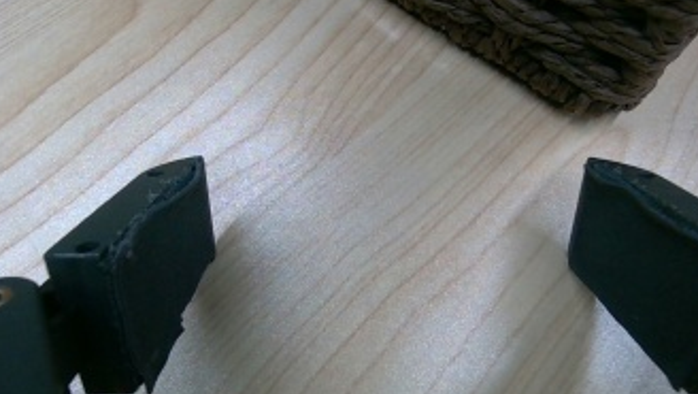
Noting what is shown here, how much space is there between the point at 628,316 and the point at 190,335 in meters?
0.084

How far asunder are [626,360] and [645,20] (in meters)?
0.068

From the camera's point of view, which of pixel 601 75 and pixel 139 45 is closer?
pixel 601 75

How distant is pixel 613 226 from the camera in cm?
8.0

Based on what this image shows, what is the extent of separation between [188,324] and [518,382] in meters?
0.069

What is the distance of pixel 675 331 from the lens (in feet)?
0.226

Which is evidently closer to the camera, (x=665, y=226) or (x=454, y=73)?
(x=665, y=226)

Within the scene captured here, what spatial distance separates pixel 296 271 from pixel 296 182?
22 mm

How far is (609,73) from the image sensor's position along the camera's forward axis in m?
0.095

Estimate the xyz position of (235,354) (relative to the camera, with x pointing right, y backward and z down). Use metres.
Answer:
(-0.023, -0.095, 0.032)

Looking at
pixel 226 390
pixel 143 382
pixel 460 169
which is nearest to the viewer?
pixel 143 382

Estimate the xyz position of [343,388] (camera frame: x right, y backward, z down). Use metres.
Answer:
(-0.001, -0.092, 0.038)

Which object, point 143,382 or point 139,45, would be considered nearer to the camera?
point 143,382

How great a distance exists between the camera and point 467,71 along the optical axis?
125mm

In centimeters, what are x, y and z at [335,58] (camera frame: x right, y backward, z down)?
(-0.4, -12.7, -3.8)

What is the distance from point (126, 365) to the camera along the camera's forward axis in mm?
66

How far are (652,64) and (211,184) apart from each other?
0.321ft

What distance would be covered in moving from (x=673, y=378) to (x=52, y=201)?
0.424 feet

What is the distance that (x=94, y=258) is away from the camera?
0.201 feet

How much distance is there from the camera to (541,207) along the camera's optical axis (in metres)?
0.109

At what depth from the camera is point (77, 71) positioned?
0.125m

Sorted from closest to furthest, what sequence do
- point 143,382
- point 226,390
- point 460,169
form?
1. point 143,382
2. point 226,390
3. point 460,169

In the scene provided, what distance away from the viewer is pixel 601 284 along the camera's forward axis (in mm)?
87
